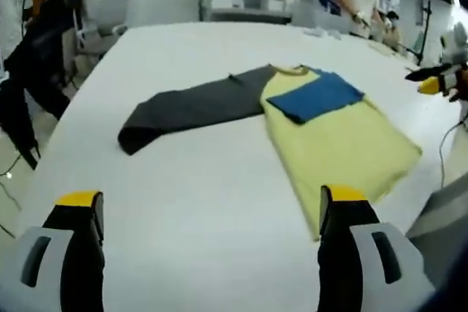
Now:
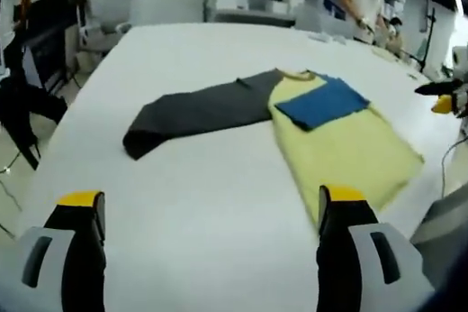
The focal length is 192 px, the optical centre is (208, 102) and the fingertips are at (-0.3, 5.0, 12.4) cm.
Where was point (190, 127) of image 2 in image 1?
[183, 123]
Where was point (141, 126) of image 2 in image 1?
[136, 123]
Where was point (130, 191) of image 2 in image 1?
[125, 186]
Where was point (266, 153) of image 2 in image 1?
[258, 147]
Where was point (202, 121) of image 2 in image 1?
[195, 117]
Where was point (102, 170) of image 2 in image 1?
[98, 168]
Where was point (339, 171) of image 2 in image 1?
[333, 164]
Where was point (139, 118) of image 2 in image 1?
[134, 116]
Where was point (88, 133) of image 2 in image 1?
[85, 131]
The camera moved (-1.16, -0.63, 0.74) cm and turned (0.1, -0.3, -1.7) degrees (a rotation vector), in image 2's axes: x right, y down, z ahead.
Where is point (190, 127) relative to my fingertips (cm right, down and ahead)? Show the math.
In image 1: (183, 123)
Lens distortion: small
With the camera's turn undone = (183, 123) rotated by (-0.1, 0.3, 1.7) degrees = (183, 123)
Disparity in x = 183 − 190 = -7 px, too small to triangulate
Depth ≈ 30.5 cm
Right of the camera = (x − centre x) × depth / focal length = (190 − 208) × 30.5 / 192 = -2.9 cm
Down from the camera = (y − centre y) × depth / focal length = (127 − 102) × 30.5 / 192 = 4.0 cm
From the fingertips = (right, down, depth) − fingertips = (-2.9, 4.0, 30.5) − (-0.3, 5.0, 12.4) = (-2.6, -1.0, 18.1) cm
Between the fingers? no
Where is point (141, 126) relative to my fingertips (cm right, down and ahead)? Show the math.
In image 1: (136, 123)
Lens distortion: small
With the camera's turn undone = (136, 123) rotated by (-0.1, 0.3, 1.7) degrees = (137, 121)
Disparity in y = 121 − 126 = -5 px, too small to triangulate
Depth ≈ 28.8 cm
Right of the camera ≈ -10.5 cm
Down from the camera ≈ 3.8 cm
From the fingertips = (right, down, depth) − fingertips = (-10.5, 3.8, 28.8) − (-0.3, 5.0, 12.4) = (-10.2, -1.2, 16.4) cm
Between the fingers? no
